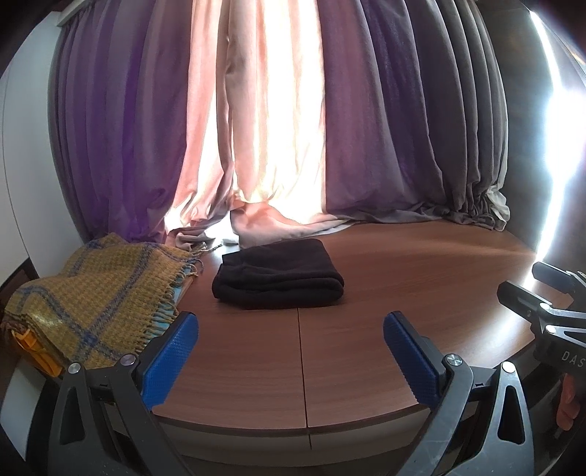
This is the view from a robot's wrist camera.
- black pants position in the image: (278,280)
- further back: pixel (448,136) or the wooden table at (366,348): pixel (448,136)
